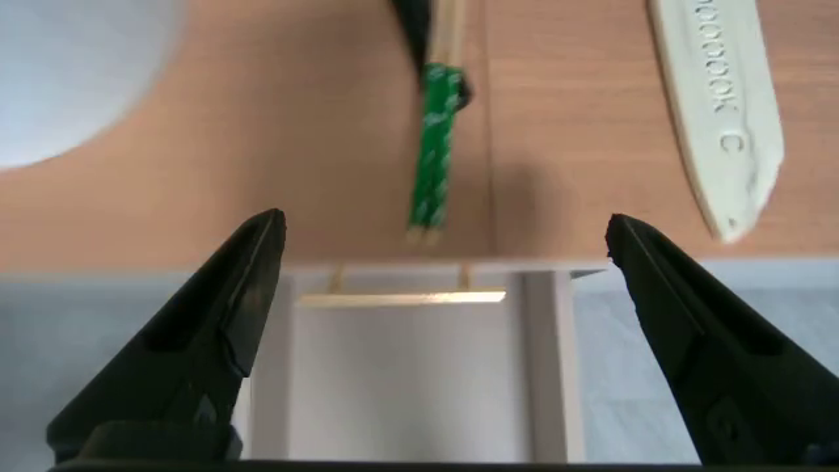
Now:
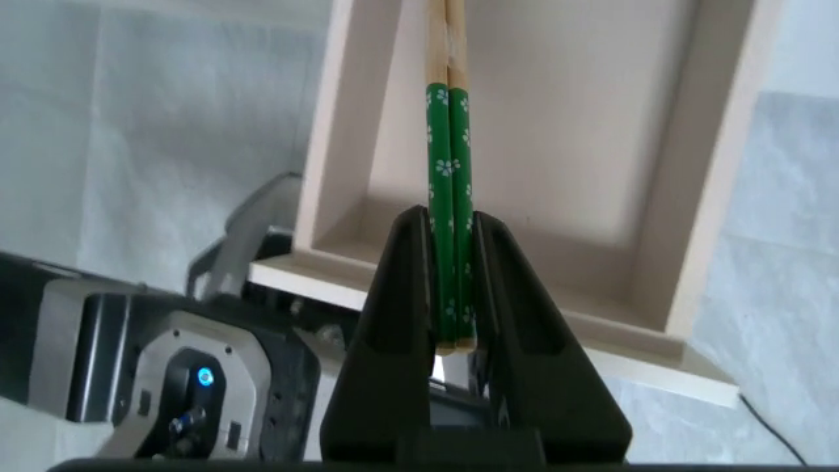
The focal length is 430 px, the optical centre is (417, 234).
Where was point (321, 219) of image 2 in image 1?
out of view
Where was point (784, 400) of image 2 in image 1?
out of view
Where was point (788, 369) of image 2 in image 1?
out of view
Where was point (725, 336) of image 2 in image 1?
out of view
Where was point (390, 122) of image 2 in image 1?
[298, 445]
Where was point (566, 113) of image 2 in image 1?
[452, 404]
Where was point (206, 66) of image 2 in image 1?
[86, 355]
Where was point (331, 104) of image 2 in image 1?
out of view
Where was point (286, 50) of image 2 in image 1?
hidden
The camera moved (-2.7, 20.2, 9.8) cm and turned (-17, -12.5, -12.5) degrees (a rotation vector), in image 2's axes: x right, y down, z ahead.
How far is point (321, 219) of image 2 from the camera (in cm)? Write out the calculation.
In image 1: out of view, so can't triangulate
Depth ≈ 41.3 cm
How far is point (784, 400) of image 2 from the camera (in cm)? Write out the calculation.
In image 1: out of view, so can't triangulate
Depth ≈ 72.1 cm
